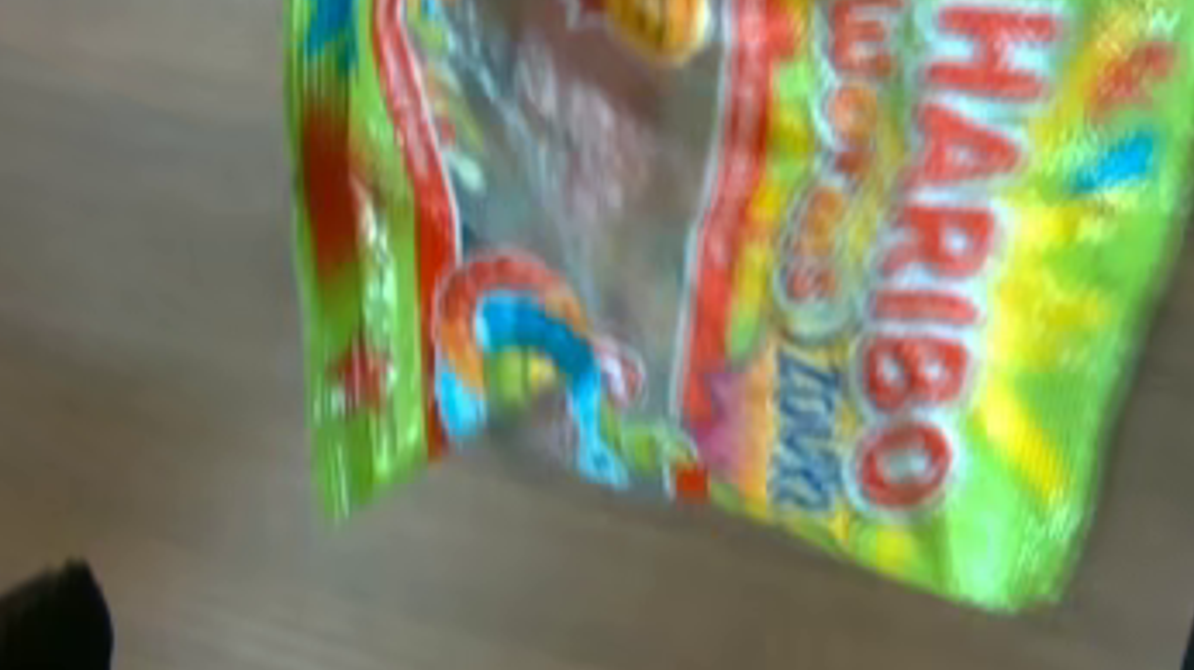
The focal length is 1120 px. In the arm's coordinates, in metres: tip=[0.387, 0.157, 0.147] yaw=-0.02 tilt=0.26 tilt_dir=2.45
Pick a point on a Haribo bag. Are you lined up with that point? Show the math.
Haribo bag: pixel (743, 184)
Going straight down, the gripper lands at: (795, 194)
Gap right in the image ≈ -0.011 m
Gap up in the image ≈ 0.002 m
Image right, in the arm's axes = (cos(yaw), sin(yaw)) = (cos(-0.02), sin(-0.02)) = (1.000, -0.020)
Image up, in the arm's axes = (-sin(yaw), cos(yaw)) = (0.020, 1.000)
Move = gap right × image right + gap up × image up = -0.011 × (1.000, -0.020) + 0.002 × (0.020, 1.000) = (-0.011, 0.002) m
Target = tip + move = (0.387, 0.157) + (-0.011, 0.002) = (0.376, 0.159) m
Distance to move = √((-0.011)² + 0.002²) = 0.011 m
Lined up (within 0.02 m)? 0.011 < 0.02, so yes
